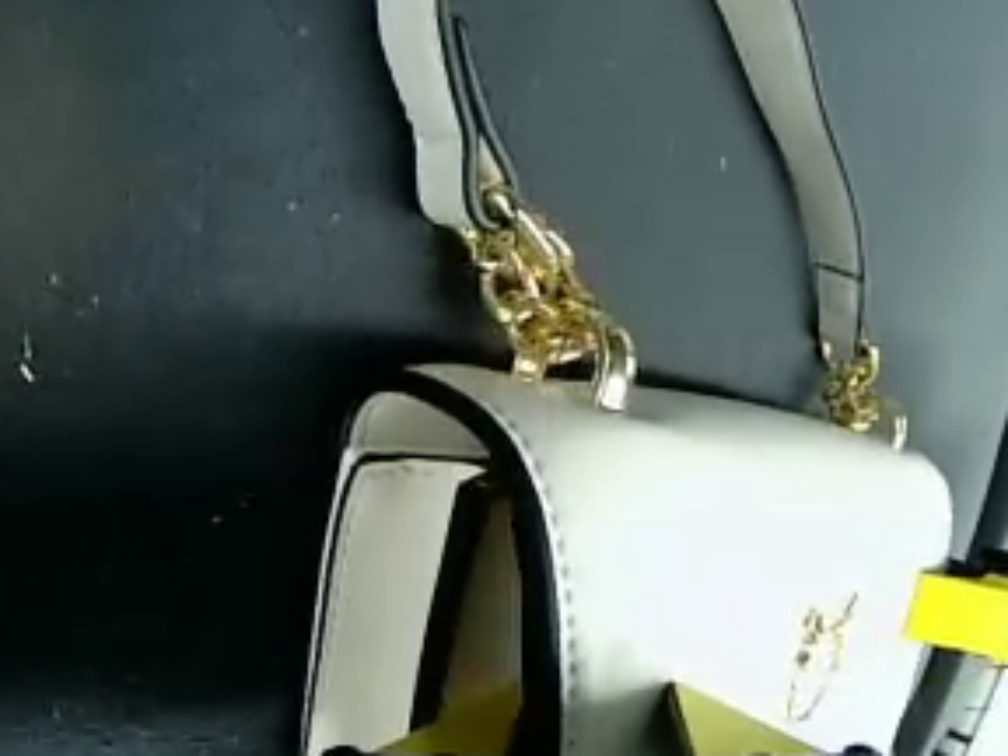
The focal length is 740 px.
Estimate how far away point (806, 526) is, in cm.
15.3
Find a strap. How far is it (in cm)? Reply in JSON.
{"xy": [428, 43], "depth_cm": 9.4}
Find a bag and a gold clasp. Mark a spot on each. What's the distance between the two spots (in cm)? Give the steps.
Bag: pixel (582, 544), depth ≈ 9.8 cm
Gold clasp: pixel (537, 295), depth ≈ 11.8 cm
Difference in the image plane ≈ 3.8 cm
Depth difference = 11.8 - 9.8 = 2.0 cm
Distance = sqrt(difference in the image plane^2 + depth difference^2) = sqrt(3.8^2 + 2.0^2) = 4.3 cm
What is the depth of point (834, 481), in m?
0.166
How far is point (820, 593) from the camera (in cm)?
16.3
